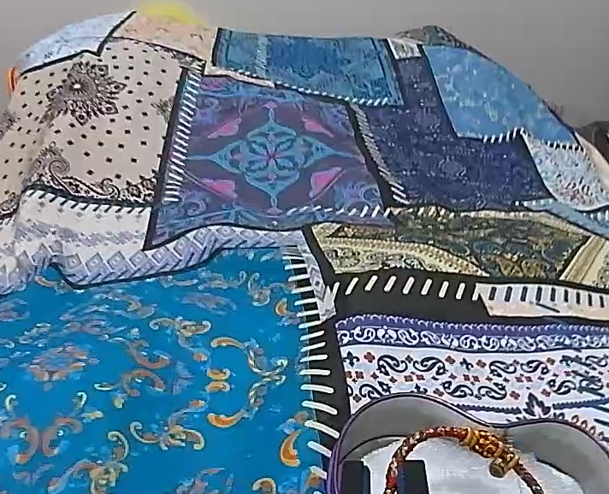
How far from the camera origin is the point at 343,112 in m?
0.605

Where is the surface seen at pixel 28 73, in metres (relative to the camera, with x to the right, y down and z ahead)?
(-0.325, -0.215, 0.533)

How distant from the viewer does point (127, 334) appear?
9.67 inches

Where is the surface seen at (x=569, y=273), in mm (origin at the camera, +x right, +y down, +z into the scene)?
(170, 12, 309)

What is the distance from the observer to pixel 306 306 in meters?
0.273

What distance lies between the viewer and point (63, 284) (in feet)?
1.081

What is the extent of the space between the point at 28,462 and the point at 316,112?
1.529 feet

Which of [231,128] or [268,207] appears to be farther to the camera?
[231,128]

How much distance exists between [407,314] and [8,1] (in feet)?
4.673

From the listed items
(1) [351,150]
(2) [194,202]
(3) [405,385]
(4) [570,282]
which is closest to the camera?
(3) [405,385]

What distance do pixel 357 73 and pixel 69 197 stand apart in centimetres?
44.8

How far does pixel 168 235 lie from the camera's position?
1.309 feet

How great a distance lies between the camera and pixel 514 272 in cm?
29.8

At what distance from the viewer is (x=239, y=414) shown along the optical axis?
218mm

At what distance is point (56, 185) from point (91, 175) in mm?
38

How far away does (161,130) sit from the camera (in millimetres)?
514

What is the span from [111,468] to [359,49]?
0.720 meters

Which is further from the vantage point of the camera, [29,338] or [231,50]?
[231,50]

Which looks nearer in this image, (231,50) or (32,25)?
(231,50)

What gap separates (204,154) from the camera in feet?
1.657

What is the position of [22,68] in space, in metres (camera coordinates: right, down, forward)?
(-0.340, -0.225, 0.542)

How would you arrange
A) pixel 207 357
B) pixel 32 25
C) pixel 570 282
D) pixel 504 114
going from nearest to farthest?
pixel 207 357
pixel 570 282
pixel 504 114
pixel 32 25

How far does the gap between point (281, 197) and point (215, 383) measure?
251 millimetres
